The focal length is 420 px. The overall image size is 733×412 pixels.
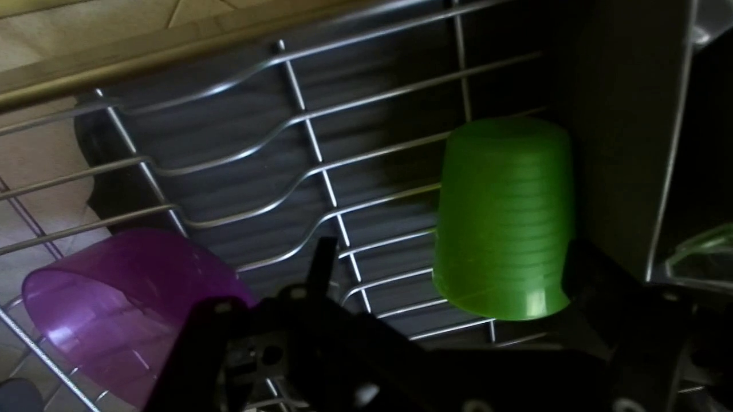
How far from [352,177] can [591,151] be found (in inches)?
4.90

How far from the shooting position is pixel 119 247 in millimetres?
199

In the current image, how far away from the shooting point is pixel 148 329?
255 millimetres

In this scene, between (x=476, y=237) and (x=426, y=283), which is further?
(x=426, y=283)

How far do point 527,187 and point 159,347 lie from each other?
22.9 centimetres

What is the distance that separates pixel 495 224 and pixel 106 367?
8.89 inches

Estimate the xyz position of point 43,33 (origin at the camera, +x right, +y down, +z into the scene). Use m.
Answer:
(-0.181, -0.097, 0.234)

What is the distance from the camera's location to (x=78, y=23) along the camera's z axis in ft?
0.766

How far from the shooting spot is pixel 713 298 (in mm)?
184

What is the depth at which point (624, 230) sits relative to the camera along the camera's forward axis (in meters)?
0.166

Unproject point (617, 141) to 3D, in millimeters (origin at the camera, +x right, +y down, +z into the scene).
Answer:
(94, -25, 160)

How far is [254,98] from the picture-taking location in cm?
21.8

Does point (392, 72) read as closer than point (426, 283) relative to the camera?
Yes

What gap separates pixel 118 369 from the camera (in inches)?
9.40

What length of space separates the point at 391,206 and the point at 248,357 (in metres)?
0.161

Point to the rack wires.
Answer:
[307, 116]

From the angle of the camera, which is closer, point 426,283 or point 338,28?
point 338,28

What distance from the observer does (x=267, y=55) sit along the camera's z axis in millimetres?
205
